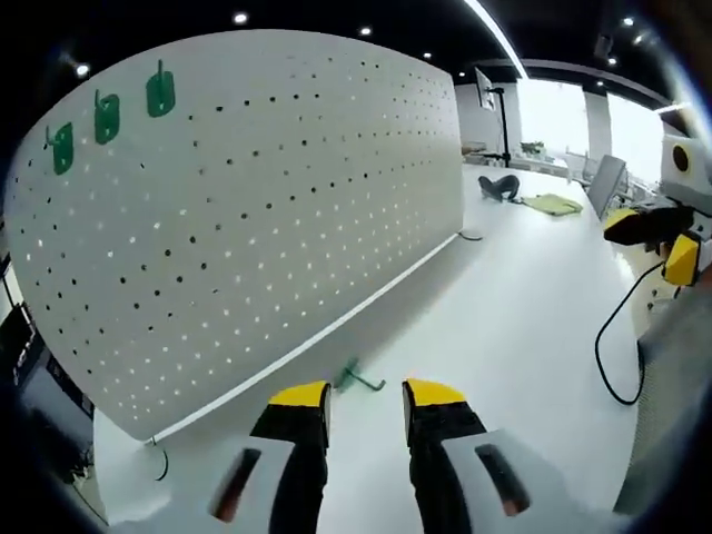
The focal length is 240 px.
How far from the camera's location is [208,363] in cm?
19.4

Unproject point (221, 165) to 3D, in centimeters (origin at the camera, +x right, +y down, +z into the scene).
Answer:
(-11.8, -9.0, 15.8)

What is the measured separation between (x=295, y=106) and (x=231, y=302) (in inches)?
7.91

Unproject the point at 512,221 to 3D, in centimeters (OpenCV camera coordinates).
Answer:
(41.2, -13.9, 53.9)

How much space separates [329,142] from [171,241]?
0.183 meters

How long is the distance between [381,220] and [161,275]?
0.267 meters

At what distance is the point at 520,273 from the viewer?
34.4 centimetres

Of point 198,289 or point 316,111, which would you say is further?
point 316,111

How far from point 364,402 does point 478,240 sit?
1.352 feet

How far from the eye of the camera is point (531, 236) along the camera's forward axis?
45.2 centimetres

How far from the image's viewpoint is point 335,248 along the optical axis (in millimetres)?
274

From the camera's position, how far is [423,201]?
0.372 m

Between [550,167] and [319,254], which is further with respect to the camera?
[550,167]

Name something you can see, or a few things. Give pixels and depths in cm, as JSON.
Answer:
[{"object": "pegboard", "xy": [256, 199], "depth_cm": 19.1}, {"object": "green hook", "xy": [358, 377], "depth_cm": 23.0}, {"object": "white table", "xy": [523, 312], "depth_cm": 26.7}]

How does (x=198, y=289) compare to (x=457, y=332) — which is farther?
(x=457, y=332)

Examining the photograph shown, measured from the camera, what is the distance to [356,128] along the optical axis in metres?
0.238

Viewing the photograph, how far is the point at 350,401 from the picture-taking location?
211 mm

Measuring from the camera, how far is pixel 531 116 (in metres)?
3.266
